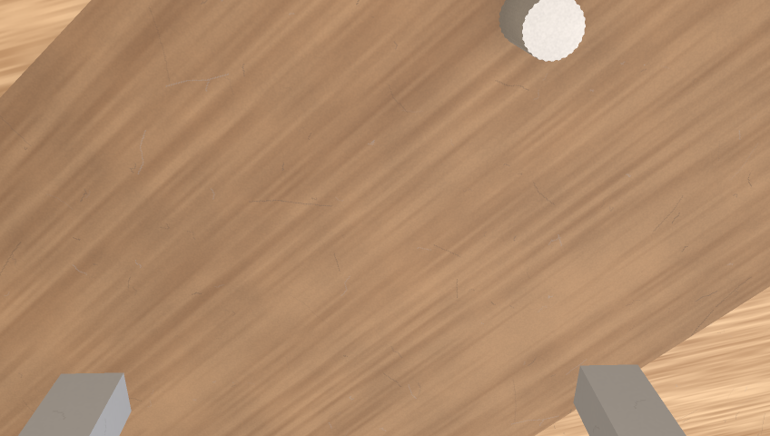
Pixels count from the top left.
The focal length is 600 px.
How far forward of the tool tip is the cap at (543, 26), along the tool axis? Roughly is fine.
For the fingertips to be even with the cap at (543, 26), the arm must advance 0.09 m.
What is the remaining forward travel for the fingers to reach the spot at pixel (456, 110)? Roughly is fine.
The along-axis distance from the fingertips to the spot at pixel (456, 110) works out to 0.12 m.
How far is the spot at pixel (20, 302) beyond where the jaws currently end, along the gripper axis? Roughly is fine.
In the gripper's forward direction, the gap from the tips to the spot at pixel (20, 302) measures 0.12 m.
What translation, sideways and vertical only, points the jaws at the cap at (543, 26)? Roughly is fine.
Along its own axes, the gripper should go toward the cap at (543, 26) by 0.06 m to the right and 0.06 m up.
Which way is the spot at pixel (20, 302), left or right of the gripper jaws?
To bring the tool in line with the spot at pixel (20, 302), nudge it left.
What is the two-direction offset between the gripper axis and the spot at pixel (456, 110)? Roughly is fine.
The sideways and vertical offset from the gripper's axis to the spot at pixel (456, 110) is 0.04 m to the right and 0.03 m up.
fingertips to the spot at pixel (688, 159) under 0.2 m? True or false?
true
